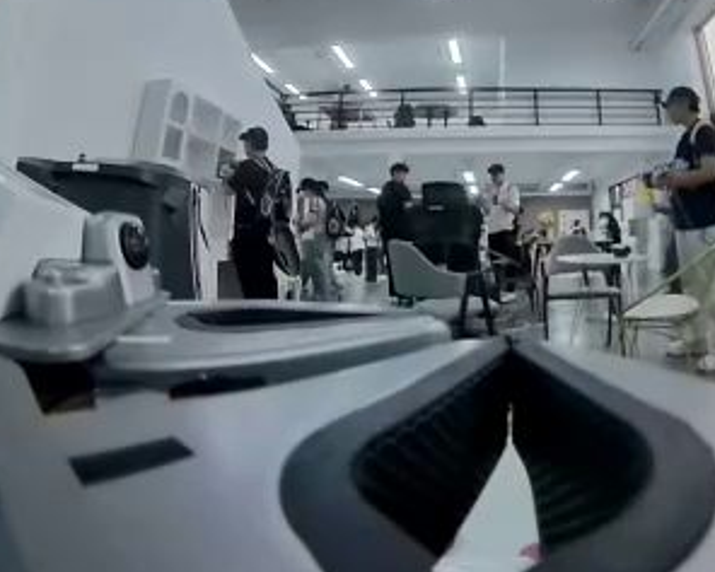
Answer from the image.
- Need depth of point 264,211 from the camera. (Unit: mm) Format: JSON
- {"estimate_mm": 2927}
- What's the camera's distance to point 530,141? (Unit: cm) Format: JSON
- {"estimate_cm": 527.0}
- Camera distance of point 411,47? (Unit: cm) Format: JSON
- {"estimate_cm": 638.3}
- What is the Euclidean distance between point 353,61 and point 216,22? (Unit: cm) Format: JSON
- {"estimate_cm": 495.2}
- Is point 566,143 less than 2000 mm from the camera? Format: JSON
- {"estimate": false}
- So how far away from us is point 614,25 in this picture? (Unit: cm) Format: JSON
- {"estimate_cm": 440.4}
